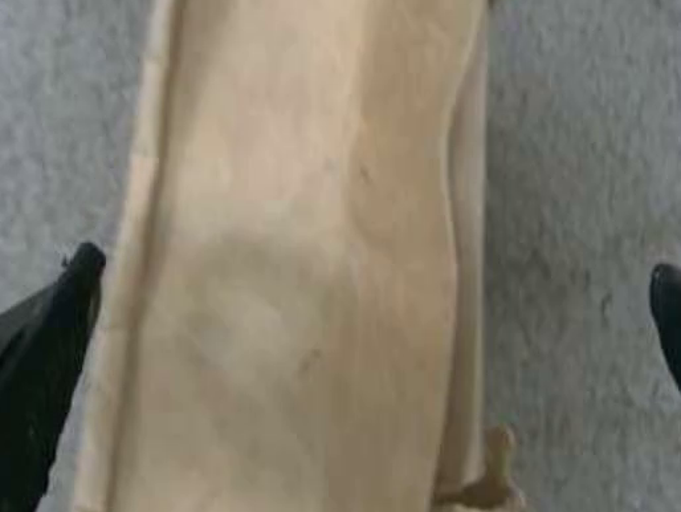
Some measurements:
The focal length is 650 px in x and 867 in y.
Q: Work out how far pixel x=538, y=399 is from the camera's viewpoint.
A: Approximately 6 inches.
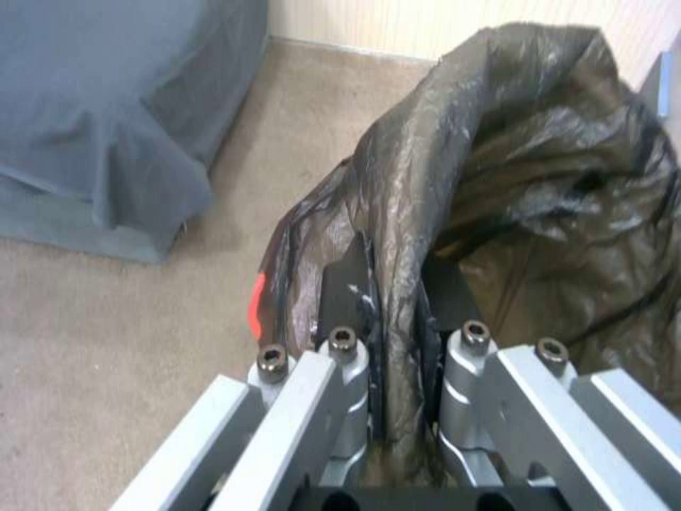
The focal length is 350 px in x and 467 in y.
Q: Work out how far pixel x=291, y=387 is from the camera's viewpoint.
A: Approximately 3 inches.
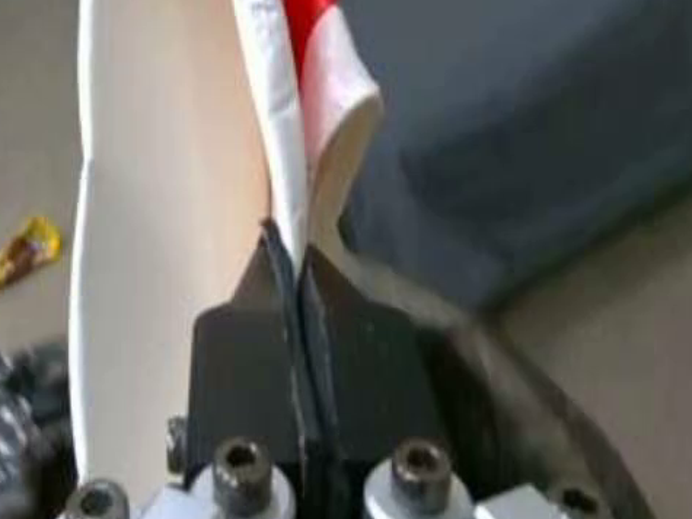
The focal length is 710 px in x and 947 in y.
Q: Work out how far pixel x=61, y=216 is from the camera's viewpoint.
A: Approximately 47 inches.
